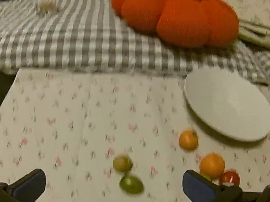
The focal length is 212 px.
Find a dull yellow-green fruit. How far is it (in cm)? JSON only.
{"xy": [122, 163], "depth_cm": 31.1}
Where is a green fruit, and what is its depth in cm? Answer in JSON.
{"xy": [131, 185], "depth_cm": 28.8}
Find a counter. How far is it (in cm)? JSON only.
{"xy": [66, 113], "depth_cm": 39.6}
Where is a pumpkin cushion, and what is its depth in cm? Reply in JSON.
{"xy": [177, 14], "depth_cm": 41.5}
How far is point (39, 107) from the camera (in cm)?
40.3
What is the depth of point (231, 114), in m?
0.408
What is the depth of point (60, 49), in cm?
46.0
